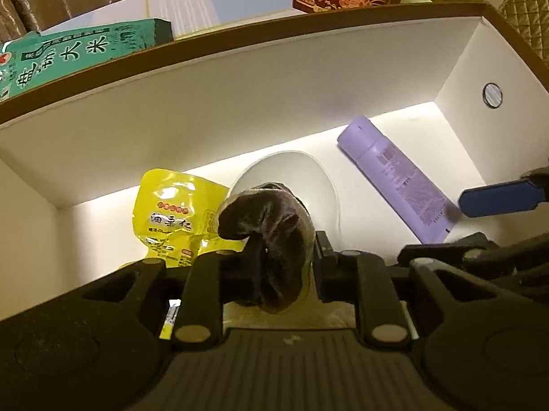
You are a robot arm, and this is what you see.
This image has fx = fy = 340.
Range to the dark green packet located at (19, 66)? 23.0 centimeters.
What's the range from the camera to the purple tube? 22.4 centimeters.
For my lab report, what is the width of the purple tube? 3.3 centimeters.
